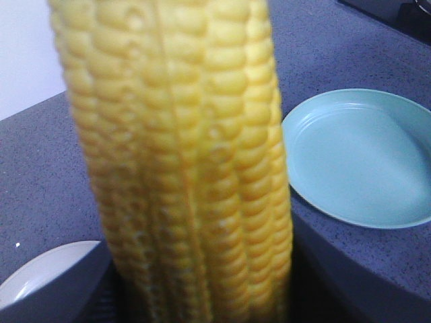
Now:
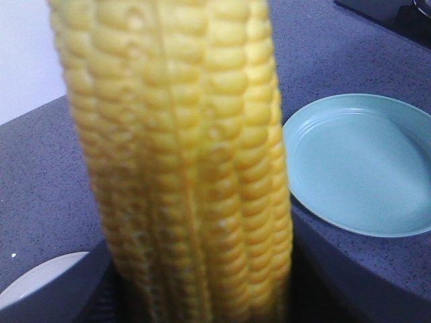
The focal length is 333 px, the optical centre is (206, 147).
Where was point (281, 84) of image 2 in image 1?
[282, 80]
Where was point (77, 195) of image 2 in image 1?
[80, 187]
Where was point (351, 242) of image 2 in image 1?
[349, 234]
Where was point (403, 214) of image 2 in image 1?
[401, 207]
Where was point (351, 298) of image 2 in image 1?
on the gripper
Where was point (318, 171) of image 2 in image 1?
[318, 165]
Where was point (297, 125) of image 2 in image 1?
[297, 119]
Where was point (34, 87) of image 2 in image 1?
[37, 81]
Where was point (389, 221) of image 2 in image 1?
[387, 213]
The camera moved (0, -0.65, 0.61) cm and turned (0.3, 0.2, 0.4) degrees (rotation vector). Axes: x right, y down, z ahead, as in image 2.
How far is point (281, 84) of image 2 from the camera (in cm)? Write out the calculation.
Same point in image 1: (282, 80)
Lens distortion: small
With the camera's turn undone = (282, 80) rotated by (-0.3, -0.2, -0.4) degrees = (280, 81)
Shift in y = 81 - 84 = -3 px, too small to triangulate
Depth ≈ 51.0 cm
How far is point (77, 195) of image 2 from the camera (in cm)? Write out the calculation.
Same point in image 1: (80, 187)
Lens distortion: small
With the camera's turn undone = (80, 187) rotated by (-0.3, -0.2, -0.4) degrees = (79, 190)
Shift in y = 190 - 195 = -5 px, too small to triangulate
Depth ≈ 43.2 cm
